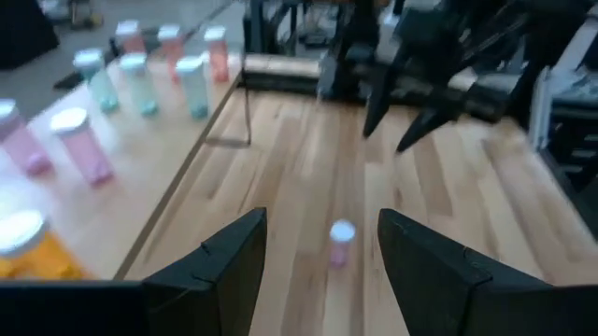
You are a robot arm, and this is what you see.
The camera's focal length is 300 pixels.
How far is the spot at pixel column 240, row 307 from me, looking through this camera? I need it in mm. roughly 73 millimetres
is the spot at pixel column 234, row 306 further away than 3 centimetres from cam yes
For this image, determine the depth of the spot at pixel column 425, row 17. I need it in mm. roughly 318 millimetres
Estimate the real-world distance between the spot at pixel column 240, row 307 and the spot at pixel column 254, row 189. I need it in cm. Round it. roughly 41 centimetres
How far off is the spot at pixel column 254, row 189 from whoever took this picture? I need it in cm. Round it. roughly 47 centimetres
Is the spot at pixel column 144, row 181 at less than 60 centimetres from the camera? yes
